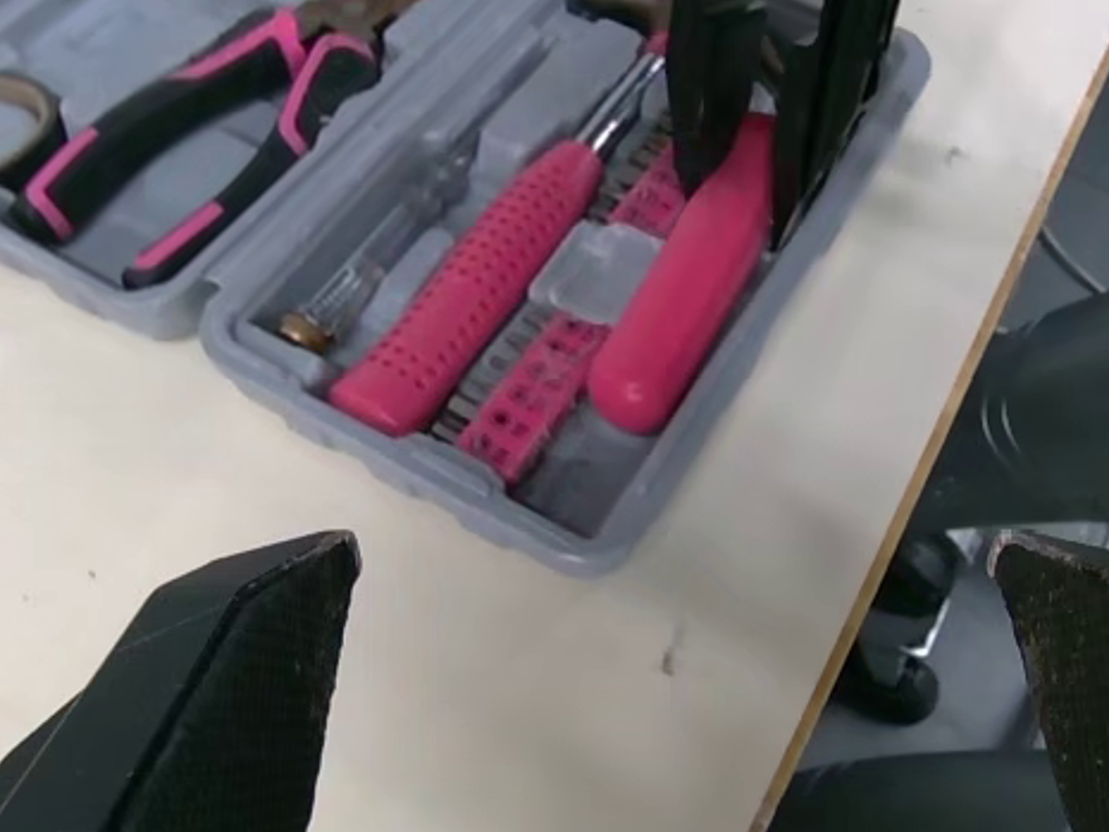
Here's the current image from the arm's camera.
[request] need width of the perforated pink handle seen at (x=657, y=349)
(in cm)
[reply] 2 centimeters
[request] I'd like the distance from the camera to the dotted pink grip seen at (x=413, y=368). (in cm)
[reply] 23 centimeters
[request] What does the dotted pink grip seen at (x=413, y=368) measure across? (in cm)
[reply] 2 centimeters
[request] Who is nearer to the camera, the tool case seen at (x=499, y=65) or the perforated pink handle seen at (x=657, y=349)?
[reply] the perforated pink handle
